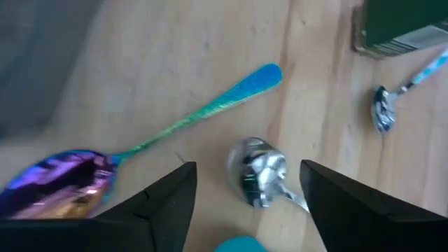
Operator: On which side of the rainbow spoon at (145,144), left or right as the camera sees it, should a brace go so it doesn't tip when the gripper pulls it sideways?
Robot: right
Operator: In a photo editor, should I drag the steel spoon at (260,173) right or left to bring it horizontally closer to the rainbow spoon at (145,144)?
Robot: left
